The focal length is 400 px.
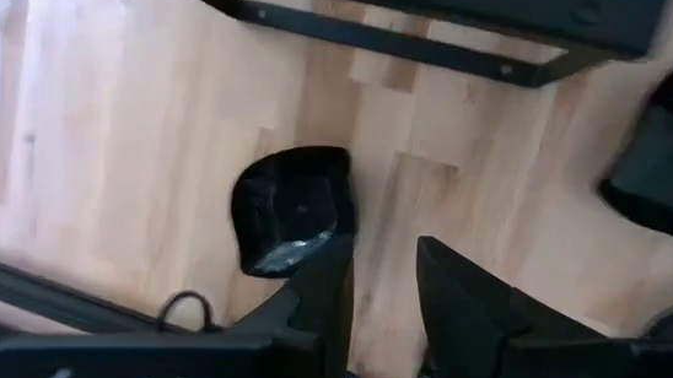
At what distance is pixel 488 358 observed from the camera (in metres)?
0.063

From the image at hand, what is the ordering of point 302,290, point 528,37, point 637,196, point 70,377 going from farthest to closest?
point 637,196
point 528,37
point 302,290
point 70,377

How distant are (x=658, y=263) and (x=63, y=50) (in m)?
0.463

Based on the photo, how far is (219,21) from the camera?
29.3 cm

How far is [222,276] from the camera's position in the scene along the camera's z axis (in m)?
0.320

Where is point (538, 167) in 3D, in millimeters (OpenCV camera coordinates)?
(133, -14, 254)

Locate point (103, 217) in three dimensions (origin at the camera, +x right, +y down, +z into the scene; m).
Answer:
(-0.193, 0.024, 0.339)

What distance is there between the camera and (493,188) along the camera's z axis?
26.2 cm

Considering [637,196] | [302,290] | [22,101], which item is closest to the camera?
[302,290]

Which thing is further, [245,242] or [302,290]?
[245,242]

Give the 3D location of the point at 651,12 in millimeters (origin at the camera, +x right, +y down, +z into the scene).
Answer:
(98, -55, 117)

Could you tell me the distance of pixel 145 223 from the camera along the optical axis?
33.0 centimetres

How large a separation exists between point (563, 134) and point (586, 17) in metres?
0.143

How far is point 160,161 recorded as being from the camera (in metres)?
0.320

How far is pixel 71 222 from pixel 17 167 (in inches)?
2.67

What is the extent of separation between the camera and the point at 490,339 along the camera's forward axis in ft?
0.202

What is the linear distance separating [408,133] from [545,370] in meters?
0.233

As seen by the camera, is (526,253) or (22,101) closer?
(526,253)

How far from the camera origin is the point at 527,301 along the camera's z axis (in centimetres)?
6.8

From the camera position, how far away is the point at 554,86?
246mm

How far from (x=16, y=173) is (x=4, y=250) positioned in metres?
0.074

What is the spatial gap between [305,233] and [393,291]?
7.7cm

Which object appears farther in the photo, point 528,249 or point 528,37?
point 528,249
